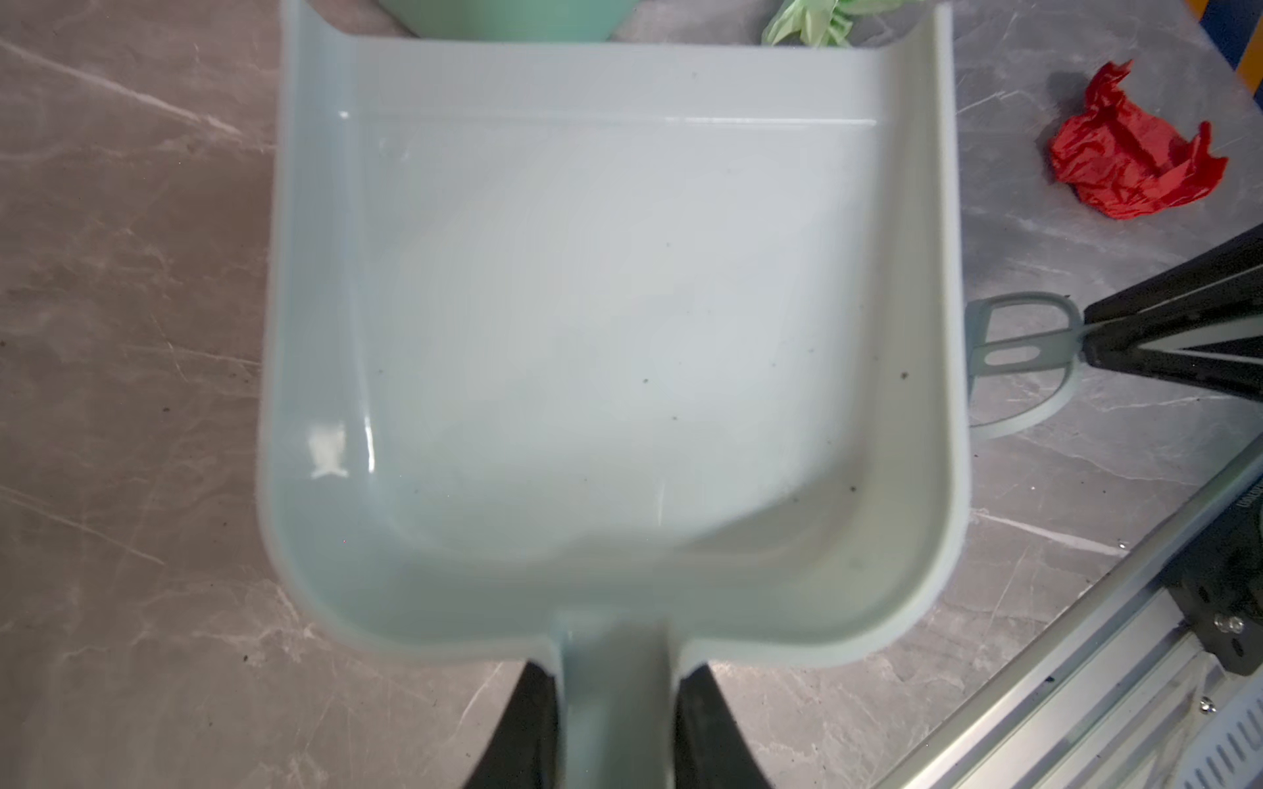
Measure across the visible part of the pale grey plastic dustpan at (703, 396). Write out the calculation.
Physical span ≈ 14.0 cm
Endpoints: (264, 392), (964, 399)
Apparent span = √((964 - 264)² + (399 - 392)²) = 700 px
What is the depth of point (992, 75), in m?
0.34
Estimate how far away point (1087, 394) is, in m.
0.30
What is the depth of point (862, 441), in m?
0.10
